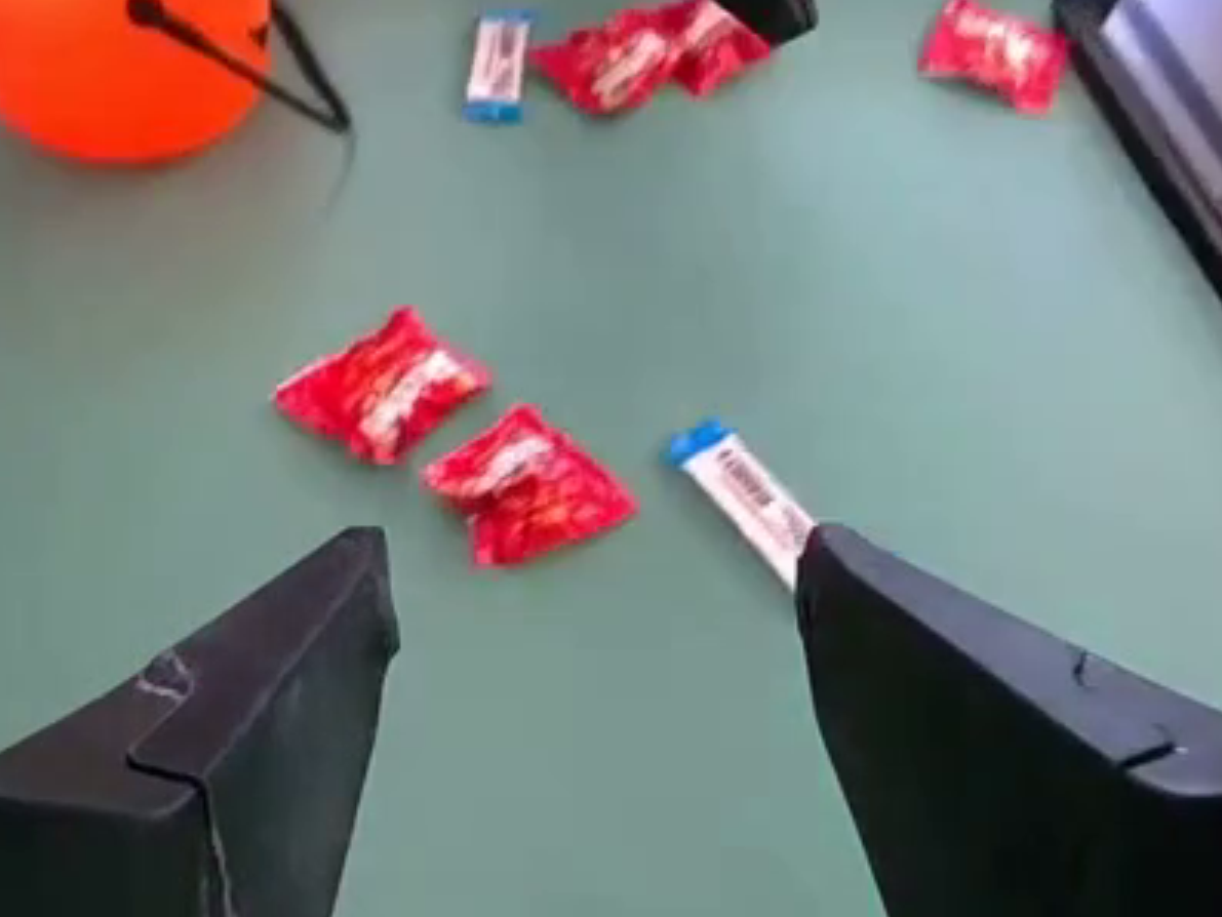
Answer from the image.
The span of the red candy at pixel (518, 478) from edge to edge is 6 centimeters.
